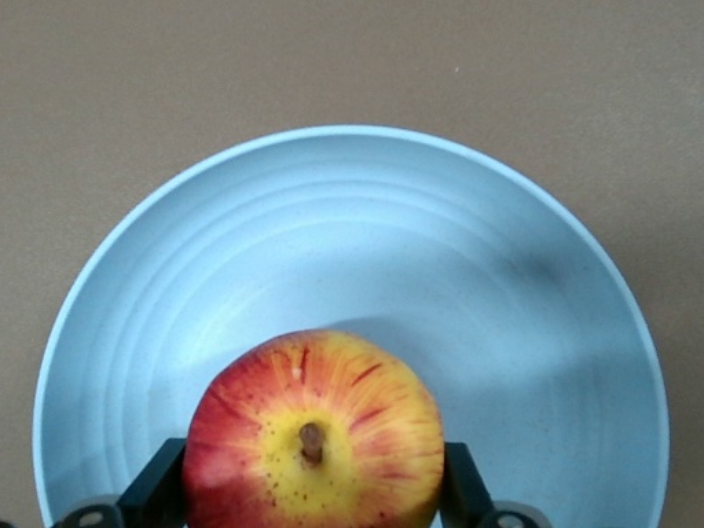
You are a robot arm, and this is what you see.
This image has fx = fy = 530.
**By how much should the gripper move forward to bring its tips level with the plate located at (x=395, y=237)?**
about 0.9 in

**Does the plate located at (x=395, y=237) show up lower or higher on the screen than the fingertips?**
higher

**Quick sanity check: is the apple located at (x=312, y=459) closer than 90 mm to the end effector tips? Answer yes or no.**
yes

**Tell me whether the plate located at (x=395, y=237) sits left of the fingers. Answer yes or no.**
no

